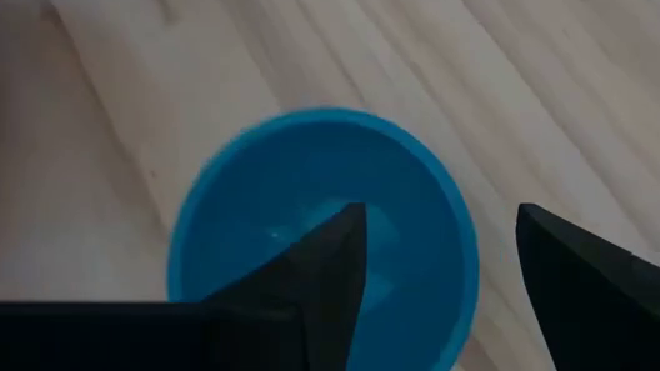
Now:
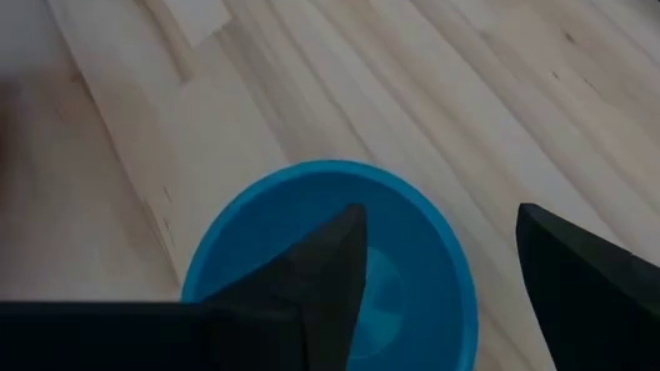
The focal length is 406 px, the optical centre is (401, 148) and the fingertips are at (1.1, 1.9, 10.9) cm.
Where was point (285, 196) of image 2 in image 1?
[280, 144]
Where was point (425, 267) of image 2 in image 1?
[426, 224]
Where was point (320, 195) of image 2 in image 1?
[316, 143]
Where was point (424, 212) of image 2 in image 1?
[426, 165]
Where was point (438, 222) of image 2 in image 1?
[441, 176]
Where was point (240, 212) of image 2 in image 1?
[231, 163]
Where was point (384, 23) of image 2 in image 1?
out of view
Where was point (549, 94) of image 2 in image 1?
[556, 51]
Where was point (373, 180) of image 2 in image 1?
[373, 129]
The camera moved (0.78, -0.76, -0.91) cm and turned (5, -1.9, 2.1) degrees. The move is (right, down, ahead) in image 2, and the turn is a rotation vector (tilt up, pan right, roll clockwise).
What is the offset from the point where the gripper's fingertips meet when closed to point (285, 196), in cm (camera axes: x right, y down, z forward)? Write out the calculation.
Match in image 1: (280, 144)
Lens distortion: small, but the shift is too small to rely on once the turn is undone
Estimated depth ≈ 23.1 cm
Right of the camera = (x - centre x) * depth / focal length = (285 - 401) * 23.1 / 406 = -6.6 cm
Down from the camera = (y - centre y) * depth / focal length = (196 - 148) * 23.1 / 406 = 2.7 cm
Offset = (right, down, depth) - fingertips = (-6.6, 2.7, 23.1) - (1.1, 1.9, 10.9) = (-7.7, 0.8, 12.2) cm
If I closed now, would that point be between the fingertips? no
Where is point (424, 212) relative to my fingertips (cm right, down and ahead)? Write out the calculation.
Match in image 1: (426, 165)
Lens distortion: small
Corrected for the turn = (426, 165) rotated by (-5, 1.9, -2.1) degrees = (441, 200)
Disparity in x = 441 - 424 = 17 px
Pixels from centre = 441 - 401 = 40 px
Depth = (focal length * move right - pixels from centre * move ahead) / disparity = (406 * 0.78 - 40 * (-0.91)) / 17 = (316.68 - (-36.4)) / 17 = 353.08 / 17 = 20.8 cm
Right of the camera = (x - centre x) * depth / focal length = (424 - 401) * 20.8 / 406 = 1.2 cm
Down from the camera = (y - centre y) * depth / focal length = (212 - 148) * 20.8 / 406 = 3.3 cm
Offset = (right, down, depth) - fingertips = (1.2, 3.3, 20.8) - (1.1, 1.9, 10.9) = (0.1, 1.4, 9.9) cm
If I closed now, would that point be between the fingertips? no
